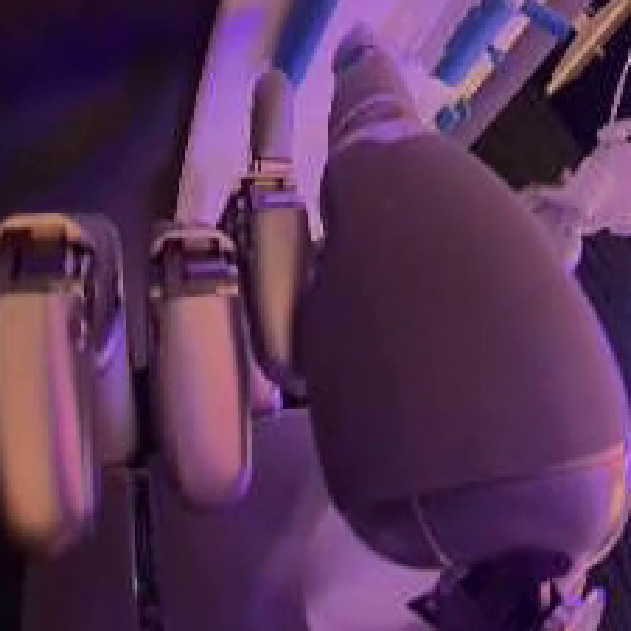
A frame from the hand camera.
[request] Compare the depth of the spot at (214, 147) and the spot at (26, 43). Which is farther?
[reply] spot at (214, 147)
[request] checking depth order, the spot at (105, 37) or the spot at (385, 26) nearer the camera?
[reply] spot at (105, 37)
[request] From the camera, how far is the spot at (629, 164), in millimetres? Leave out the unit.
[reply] 315
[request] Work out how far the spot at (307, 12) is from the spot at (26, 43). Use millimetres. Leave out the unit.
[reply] 90
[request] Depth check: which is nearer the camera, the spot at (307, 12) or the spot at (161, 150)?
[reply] spot at (307, 12)
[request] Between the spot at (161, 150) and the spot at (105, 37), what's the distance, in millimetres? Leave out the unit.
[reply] 59
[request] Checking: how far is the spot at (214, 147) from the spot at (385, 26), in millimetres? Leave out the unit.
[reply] 100
